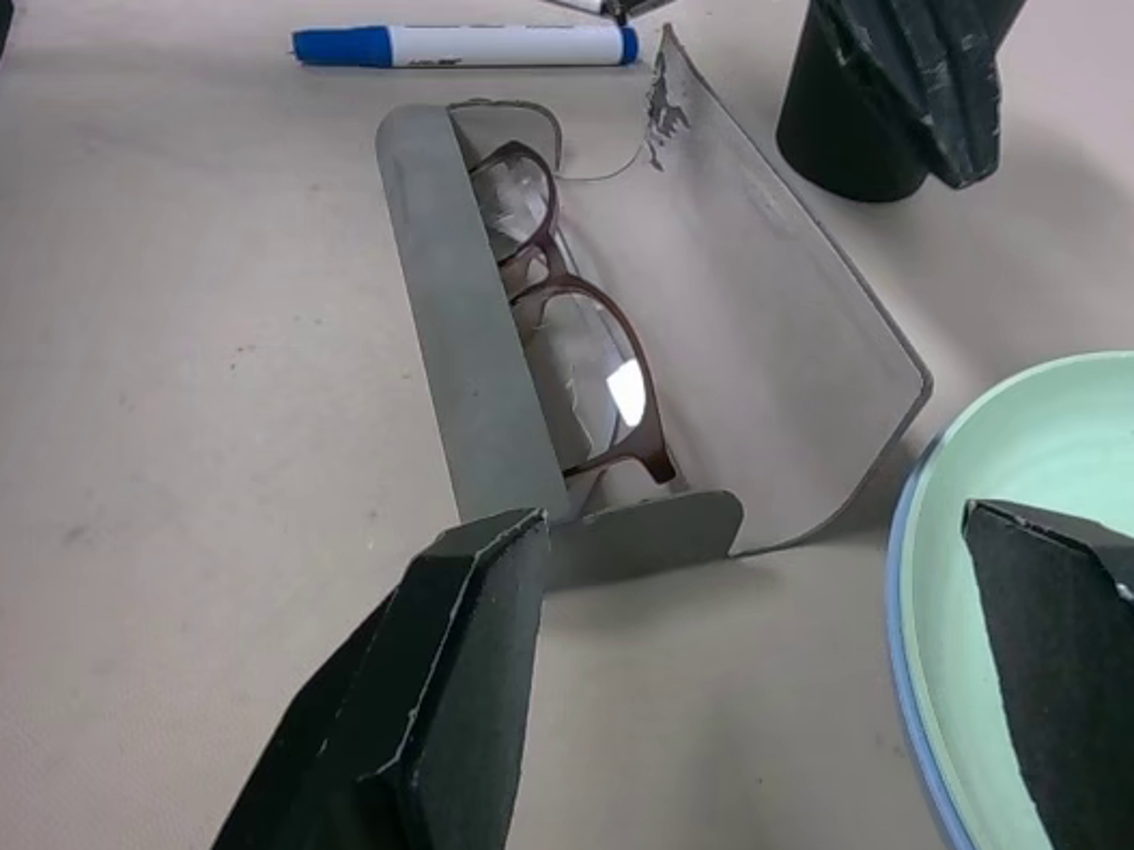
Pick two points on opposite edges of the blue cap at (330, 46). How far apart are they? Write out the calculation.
Real size ≈ 3.2 cm
Edges: (293, 46), (390, 46)
Apparent size = 390 − 293 = 97 px
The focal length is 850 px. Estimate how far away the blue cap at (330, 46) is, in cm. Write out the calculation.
Distance from the camera = focal length × real size / apparent size = 850 × 3.2 / 97 = 28.0 cm
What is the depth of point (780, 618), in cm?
18.5
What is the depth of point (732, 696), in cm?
17.2
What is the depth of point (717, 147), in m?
0.233
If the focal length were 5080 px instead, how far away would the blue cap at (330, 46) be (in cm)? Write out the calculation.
Distance from the camera = focal length × real size / apparent size = 5080 × 3.2 / 97 = 167.6 cm
